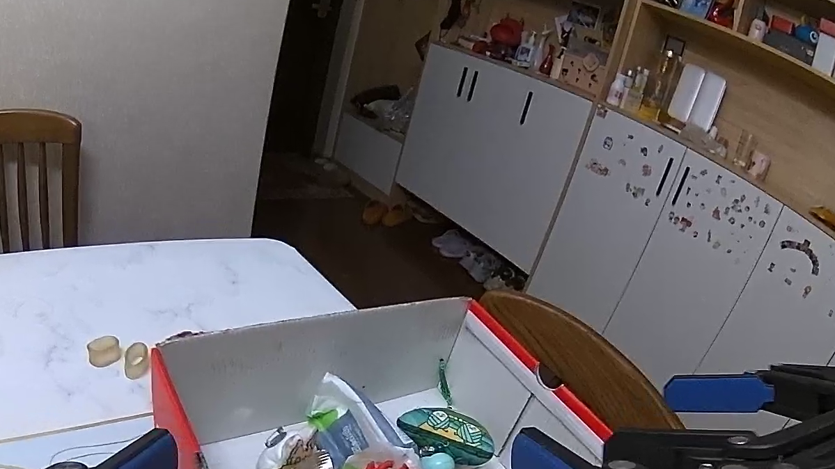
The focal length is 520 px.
Input: Direction check: does moving the teal pouch to the red-edged white cardboard box at (310,367) mean going left or right in the image?
Output: Left
Input: Relative to the red-edged white cardboard box at (310,367), where is the grey-blue packet at (352,433) along the camera's left/right, up/down and forward/back axes?
Output: 0.033 m right, then 0.048 m down, then 0.023 m back
